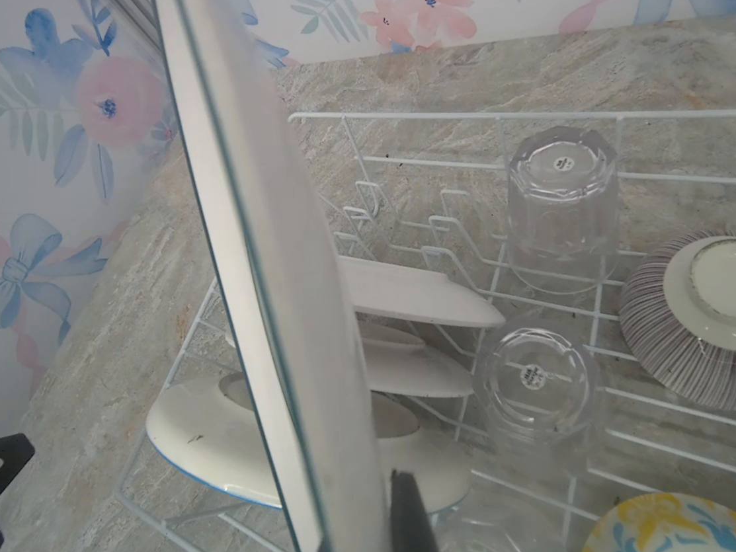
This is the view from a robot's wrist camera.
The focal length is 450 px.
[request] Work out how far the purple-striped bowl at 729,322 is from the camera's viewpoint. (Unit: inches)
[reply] about 10 inches
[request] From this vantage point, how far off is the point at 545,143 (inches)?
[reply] about 12 inches
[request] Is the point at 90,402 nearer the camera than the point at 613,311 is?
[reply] no
